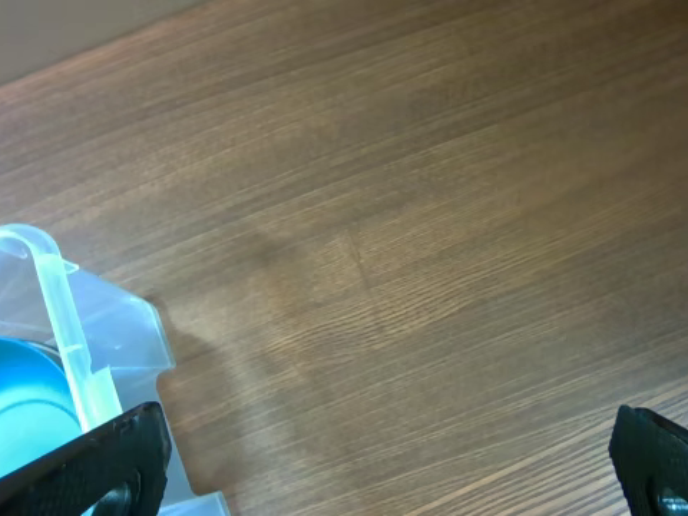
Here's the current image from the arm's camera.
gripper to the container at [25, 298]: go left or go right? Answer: left
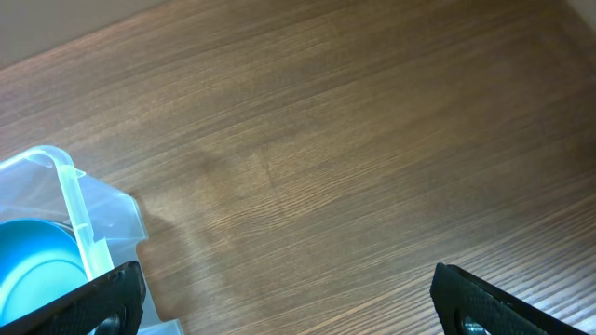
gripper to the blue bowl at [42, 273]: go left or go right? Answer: left
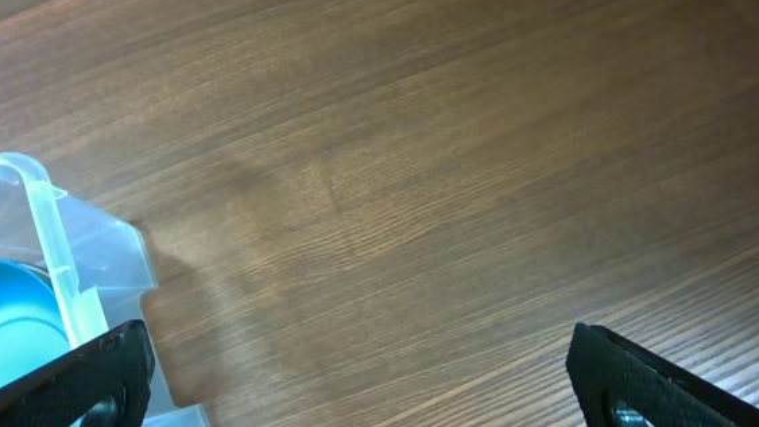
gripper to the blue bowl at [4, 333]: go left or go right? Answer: left
